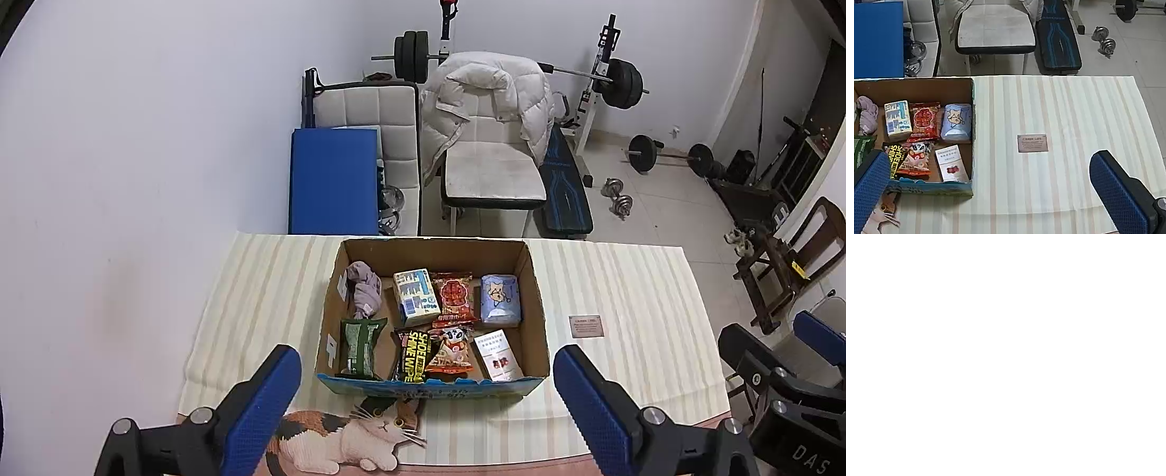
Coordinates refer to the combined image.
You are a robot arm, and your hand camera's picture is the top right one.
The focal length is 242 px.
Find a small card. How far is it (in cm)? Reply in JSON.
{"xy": [1032, 142], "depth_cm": 57.1}
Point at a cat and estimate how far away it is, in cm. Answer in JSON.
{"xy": [880, 217], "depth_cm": 44.4}
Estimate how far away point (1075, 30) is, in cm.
194.6
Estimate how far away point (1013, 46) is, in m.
1.227
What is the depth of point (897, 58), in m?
1.030
